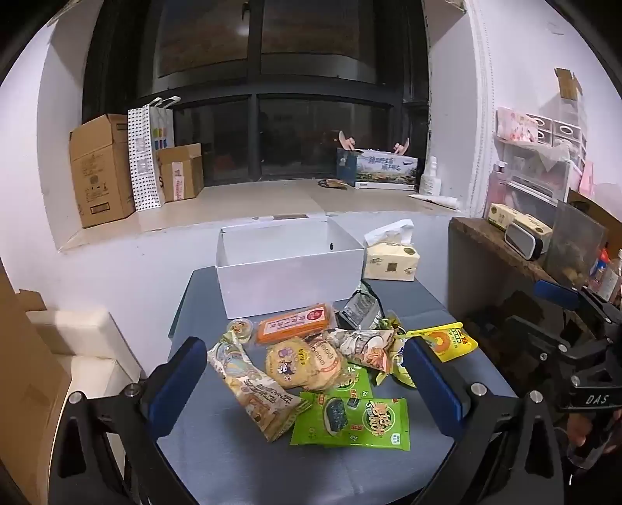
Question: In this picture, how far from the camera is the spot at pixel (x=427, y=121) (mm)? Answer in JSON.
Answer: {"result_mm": 849}

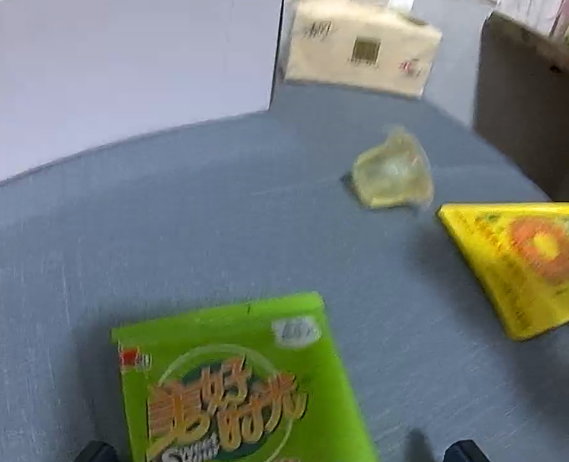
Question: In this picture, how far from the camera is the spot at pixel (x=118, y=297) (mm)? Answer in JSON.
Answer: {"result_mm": 150}

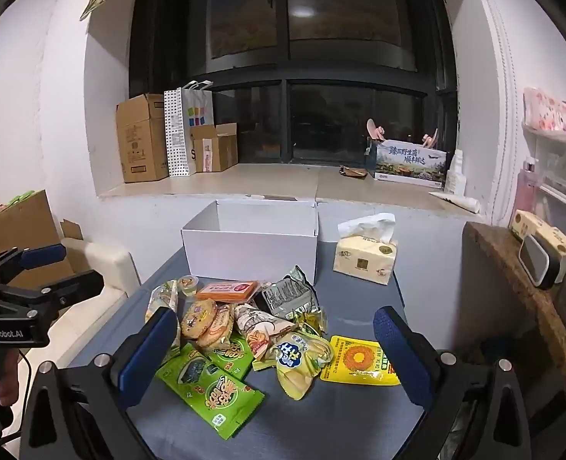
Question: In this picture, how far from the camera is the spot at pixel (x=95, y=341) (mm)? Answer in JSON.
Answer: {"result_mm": 307}

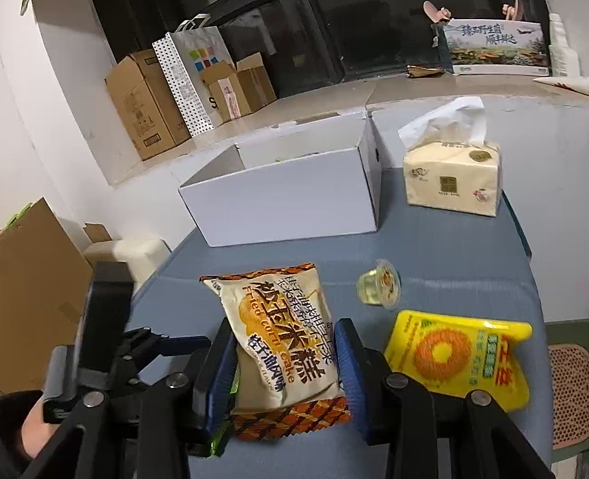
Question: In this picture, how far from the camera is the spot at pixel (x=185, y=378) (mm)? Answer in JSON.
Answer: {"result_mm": 74}

